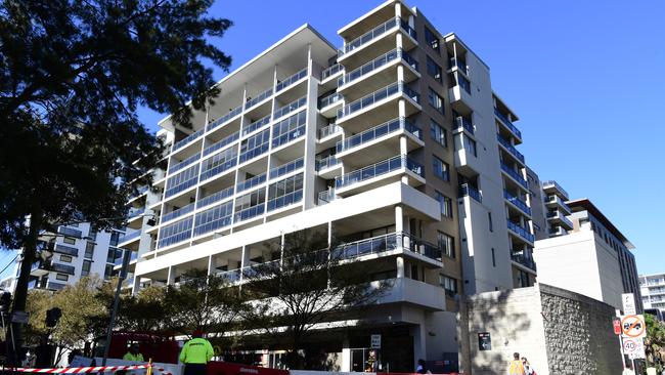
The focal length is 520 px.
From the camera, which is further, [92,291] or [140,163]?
[92,291]

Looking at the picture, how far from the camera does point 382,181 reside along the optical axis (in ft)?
117

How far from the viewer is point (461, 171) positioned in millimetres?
40594

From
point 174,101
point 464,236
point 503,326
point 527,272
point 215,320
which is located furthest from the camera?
point 527,272

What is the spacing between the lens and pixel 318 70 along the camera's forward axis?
4456 centimetres

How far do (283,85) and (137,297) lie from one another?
21.1 meters

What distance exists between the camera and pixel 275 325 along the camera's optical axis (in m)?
29.2

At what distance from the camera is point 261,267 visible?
29266mm

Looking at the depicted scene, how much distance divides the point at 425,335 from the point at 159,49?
23136 mm

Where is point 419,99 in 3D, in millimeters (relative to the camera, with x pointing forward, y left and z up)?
(37906, -6318, 6318)

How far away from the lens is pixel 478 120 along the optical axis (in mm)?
44219

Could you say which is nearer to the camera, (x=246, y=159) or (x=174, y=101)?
(x=174, y=101)

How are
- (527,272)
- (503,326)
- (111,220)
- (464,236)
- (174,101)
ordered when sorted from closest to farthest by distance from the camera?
(174,101), (111,220), (503,326), (464,236), (527,272)

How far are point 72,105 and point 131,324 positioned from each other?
89.4 ft

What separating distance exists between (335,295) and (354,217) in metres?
7.25

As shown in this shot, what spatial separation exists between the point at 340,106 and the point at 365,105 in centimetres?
382

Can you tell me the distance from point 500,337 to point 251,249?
20550 millimetres

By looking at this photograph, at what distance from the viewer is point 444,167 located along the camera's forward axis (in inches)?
1539

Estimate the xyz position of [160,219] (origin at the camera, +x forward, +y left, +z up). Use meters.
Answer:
(54.91, 18.04, -3.37)

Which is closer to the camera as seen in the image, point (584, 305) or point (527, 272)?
point (584, 305)

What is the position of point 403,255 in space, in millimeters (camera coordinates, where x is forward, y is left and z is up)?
(30719, -4162, -3982)

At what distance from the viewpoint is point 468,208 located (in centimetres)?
3825

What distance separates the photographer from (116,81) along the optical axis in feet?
44.5
